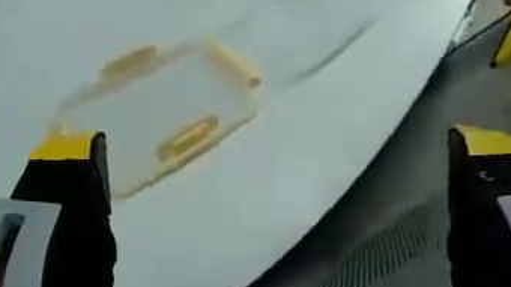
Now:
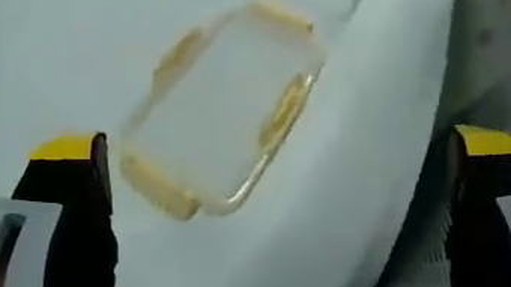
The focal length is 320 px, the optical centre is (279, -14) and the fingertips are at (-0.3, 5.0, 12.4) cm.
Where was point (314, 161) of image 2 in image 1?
[199, 193]
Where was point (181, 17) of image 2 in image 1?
[151, 33]
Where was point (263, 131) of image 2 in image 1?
[161, 147]
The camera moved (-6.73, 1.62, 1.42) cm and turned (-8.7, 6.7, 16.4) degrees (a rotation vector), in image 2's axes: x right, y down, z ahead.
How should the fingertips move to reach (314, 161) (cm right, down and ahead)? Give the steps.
In image 1: (199, 193)
Lens distortion: too large to triangulate
Depth ≈ 20.6 cm
Right of the camera ≈ 2.6 cm
Down from the camera ≈ 12.7 cm
From the fingertips = (right, down, depth) − fingertips = (2.6, 12.7, 20.6) − (-0.3, 5.0, 12.4) = (2.9, 7.7, 8.2) cm
Is that point where the fingertips would close? no
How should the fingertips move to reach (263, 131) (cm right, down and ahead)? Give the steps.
In image 1: (161, 147)
Lens distortion: too large to triangulate
Depth ≈ 19.7 cm
Right of the camera ≈ -1.0 cm
Down from the camera ≈ 9.7 cm
From the fingertips = (right, down, depth) − fingertips = (-1.0, 9.7, 19.7) − (-0.3, 5.0, 12.4) = (-0.7, 4.7, 7.3) cm
Is that point where the fingertips would close? no
